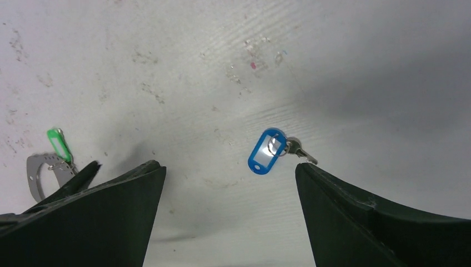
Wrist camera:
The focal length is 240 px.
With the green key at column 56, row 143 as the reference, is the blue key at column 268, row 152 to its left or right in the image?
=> right
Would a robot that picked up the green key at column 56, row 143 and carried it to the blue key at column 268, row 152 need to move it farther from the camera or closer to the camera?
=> closer
